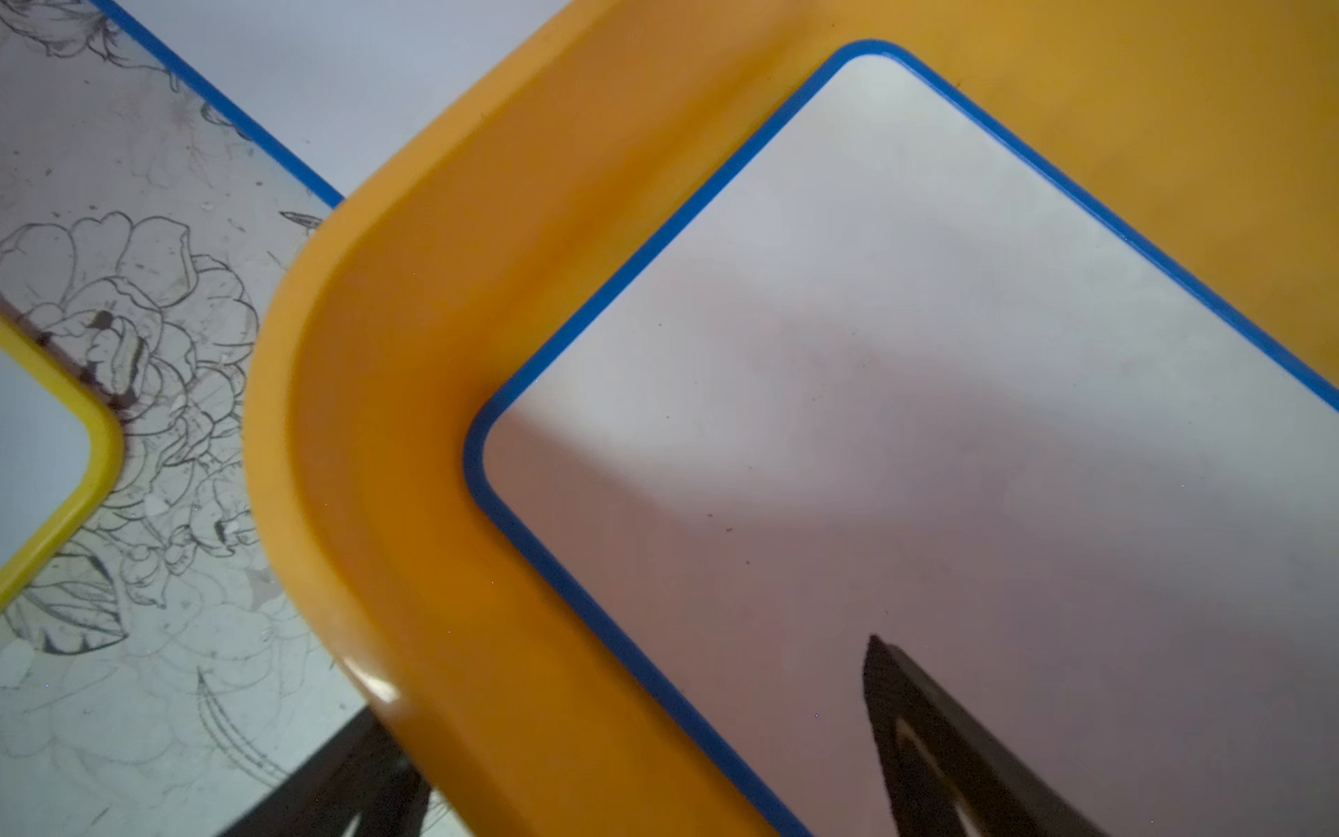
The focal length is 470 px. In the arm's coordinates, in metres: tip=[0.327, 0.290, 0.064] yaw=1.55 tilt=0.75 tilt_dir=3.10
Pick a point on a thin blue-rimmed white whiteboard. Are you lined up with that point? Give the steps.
Thin blue-rimmed white whiteboard: at (899, 408)
Going straight down, the gripper lands at: (657, 637)
Gap right in the image ≈ 0.082 m
Gap up in the image ≈ 0.069 m
Image right, in the arm's axes = (cos(yaw), sin(yaw)) = (cos(1.55), sin(1.55)) = (0.021, 1.000)
Image up, in the arm's axes = (-sin(yaw), cos(yaw)) = (-1.000, 0.021)
Move = gap right × image right + gap up × image up = 0.082 × (0.021, 1.000) + 0.069 × (-1.000, 0.021) = (-0.067, 0.083) m
Target = tip + move = (0.327, 0.290) + (-0.067, 0.083) = (0.260, 0.373) m
Distance to move = √((-0.067)² + 0.083²) = 0.107 m
Lined up (within 0.02 m)? 0.107 ≥ 0.02, so no
